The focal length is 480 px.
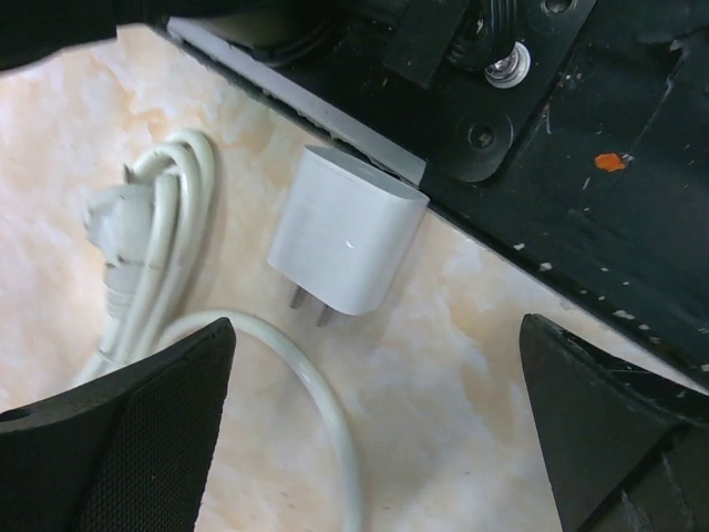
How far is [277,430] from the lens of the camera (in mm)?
208

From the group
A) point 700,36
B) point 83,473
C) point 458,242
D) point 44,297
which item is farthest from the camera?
point 44,297

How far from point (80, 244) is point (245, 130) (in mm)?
131

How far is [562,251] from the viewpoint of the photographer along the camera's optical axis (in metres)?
0.140

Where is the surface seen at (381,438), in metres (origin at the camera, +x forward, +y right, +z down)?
(0.182, 0.011, 0.066)

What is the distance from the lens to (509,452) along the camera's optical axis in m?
0.157

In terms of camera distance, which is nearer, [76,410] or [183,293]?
[76,410]

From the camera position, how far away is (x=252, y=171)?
0.200 m

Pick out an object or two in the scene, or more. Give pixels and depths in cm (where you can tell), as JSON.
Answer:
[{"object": "small white two-prong wall plug", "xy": [348, 231], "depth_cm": 14.8}, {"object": "black metal base rail", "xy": [678, 200], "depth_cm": 12.3}, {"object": "coiled white power cable", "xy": [163, 222]}]

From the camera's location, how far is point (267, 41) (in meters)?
0.156

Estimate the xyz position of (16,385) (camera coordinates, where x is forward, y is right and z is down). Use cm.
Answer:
(31.9, -21.9, 7.7)

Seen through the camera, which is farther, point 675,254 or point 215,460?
point 215,460

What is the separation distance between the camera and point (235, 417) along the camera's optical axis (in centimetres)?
22.0

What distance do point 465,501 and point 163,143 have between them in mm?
183

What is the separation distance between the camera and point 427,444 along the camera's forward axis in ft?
0.565

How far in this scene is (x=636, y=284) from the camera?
0.431ft

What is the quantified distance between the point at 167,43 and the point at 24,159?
0.133 metres

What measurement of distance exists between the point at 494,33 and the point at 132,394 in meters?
0.126
